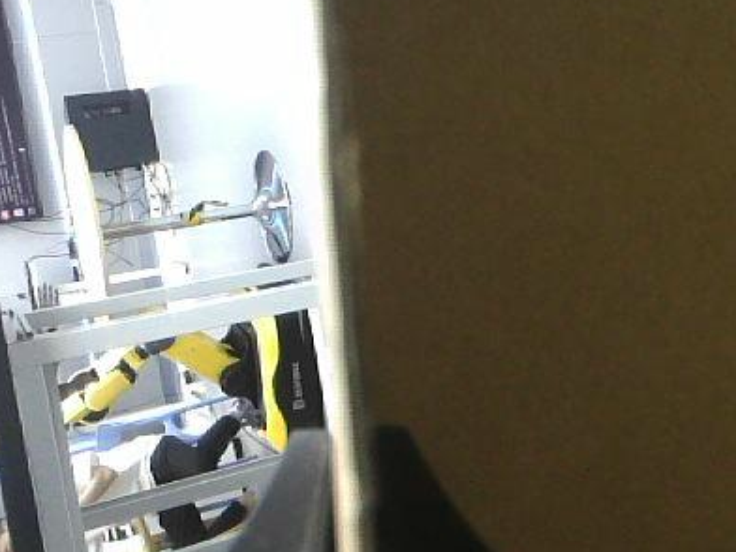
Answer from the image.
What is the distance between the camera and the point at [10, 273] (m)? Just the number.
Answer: 4.93
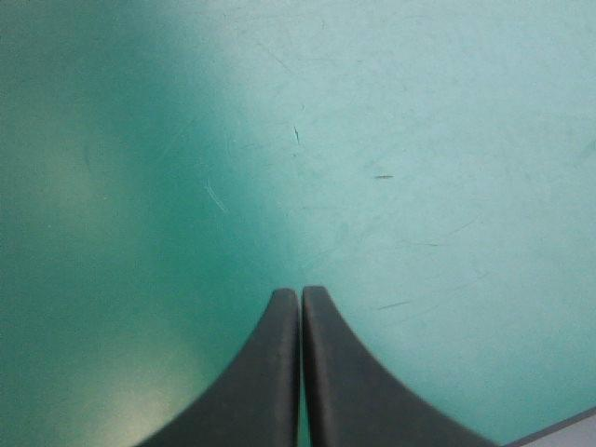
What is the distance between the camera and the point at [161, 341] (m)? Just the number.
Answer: 0.22
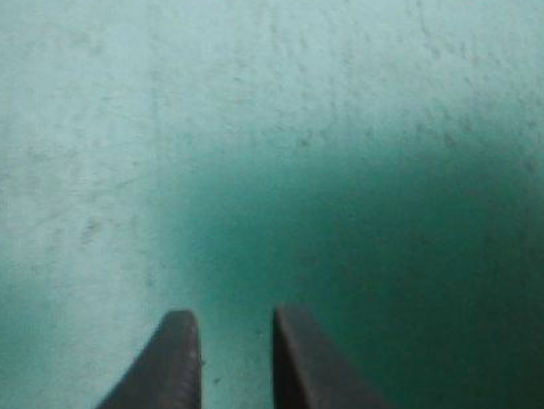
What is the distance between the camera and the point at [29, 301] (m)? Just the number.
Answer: 0.27
